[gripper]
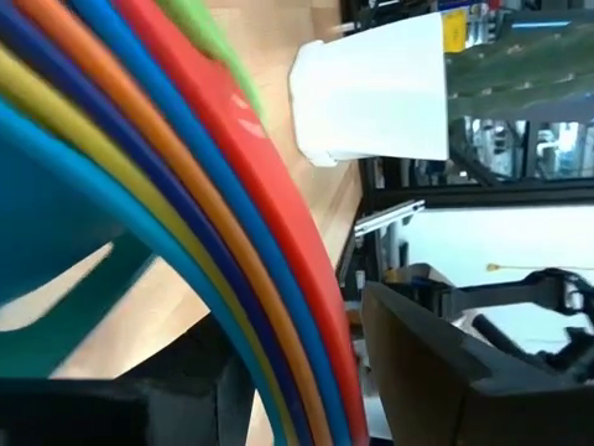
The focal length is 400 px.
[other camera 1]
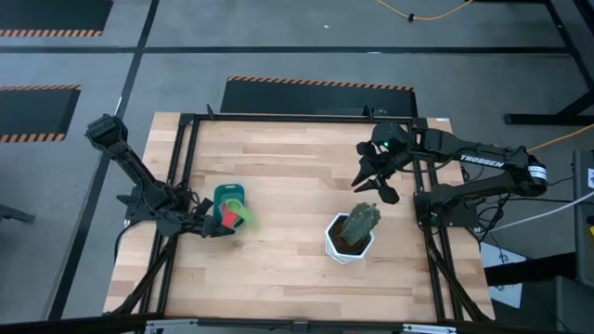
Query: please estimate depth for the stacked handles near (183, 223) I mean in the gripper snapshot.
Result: roughly 0.064 m
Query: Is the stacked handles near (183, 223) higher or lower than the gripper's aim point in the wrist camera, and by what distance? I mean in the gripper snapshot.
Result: 0.034 m up
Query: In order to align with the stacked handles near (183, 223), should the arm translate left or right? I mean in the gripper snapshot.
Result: left
